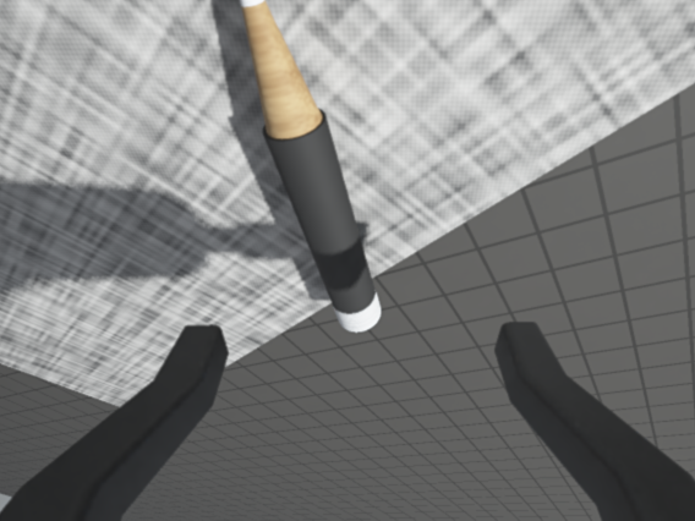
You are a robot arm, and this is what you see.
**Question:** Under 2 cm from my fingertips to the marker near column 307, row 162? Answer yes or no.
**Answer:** No.

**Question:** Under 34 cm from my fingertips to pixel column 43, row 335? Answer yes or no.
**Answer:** Yes.

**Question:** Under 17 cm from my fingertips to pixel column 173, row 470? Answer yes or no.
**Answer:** No.

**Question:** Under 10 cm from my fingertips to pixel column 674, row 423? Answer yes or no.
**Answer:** No.

